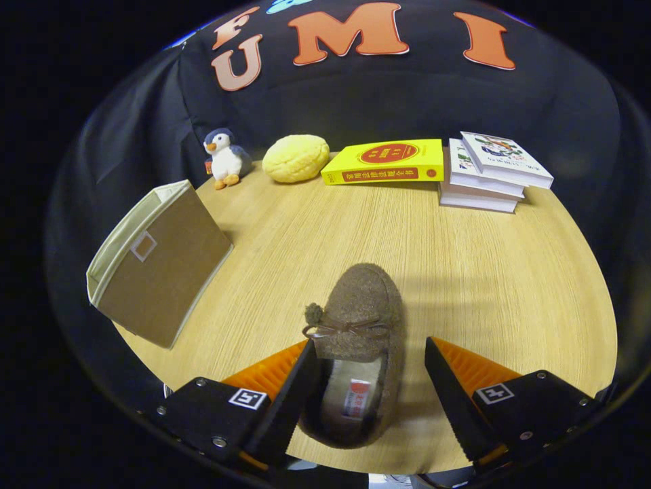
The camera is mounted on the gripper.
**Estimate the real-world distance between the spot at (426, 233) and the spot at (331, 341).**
My estimate is 258 millimeters.

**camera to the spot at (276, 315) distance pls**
It's roughly 292 millimeters from the lens.

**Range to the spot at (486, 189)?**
I'd estimate 315 millimeters.

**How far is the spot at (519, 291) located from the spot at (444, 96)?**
598 millimeters or so.

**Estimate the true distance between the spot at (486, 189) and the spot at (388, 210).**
Estimated: 193 millimeters.

